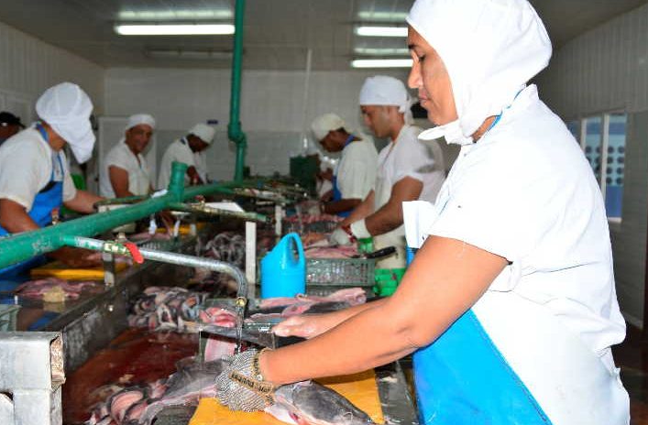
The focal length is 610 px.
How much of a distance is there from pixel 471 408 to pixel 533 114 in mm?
747

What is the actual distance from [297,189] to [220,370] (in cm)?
574

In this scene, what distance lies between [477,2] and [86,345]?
8.98 ft

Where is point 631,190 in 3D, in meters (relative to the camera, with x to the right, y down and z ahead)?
(4.01, -0.28, 7.98)

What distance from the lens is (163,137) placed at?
13599 mm

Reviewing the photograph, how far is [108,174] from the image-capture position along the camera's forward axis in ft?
24.7

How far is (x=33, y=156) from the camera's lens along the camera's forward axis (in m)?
4.02

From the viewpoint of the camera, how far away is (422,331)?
4.44 feet

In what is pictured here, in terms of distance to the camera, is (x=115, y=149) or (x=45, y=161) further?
(x=115, y=149)

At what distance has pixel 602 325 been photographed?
1.46 m

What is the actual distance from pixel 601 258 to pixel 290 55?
430 inches

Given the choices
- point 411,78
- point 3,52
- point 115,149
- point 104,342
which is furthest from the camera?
point 3,52

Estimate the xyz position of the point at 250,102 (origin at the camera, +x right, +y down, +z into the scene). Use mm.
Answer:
(-1662, -2501, 13701)

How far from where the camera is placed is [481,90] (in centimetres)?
148

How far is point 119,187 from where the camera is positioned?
742cm

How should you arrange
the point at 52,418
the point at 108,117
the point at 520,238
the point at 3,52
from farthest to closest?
the point at 108,117 → the point at 3,52 → the point at 520,238 → the point at 52,418

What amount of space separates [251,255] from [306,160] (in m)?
7.42

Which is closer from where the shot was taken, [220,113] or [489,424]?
[489,424]

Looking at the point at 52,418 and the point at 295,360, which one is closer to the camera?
the point at 52,418

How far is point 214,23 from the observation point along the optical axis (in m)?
9.03

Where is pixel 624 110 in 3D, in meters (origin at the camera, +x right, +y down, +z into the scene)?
(4.01, -1.36, 8.13)

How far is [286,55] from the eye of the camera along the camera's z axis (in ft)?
38.7

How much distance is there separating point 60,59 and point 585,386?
39.2 ft
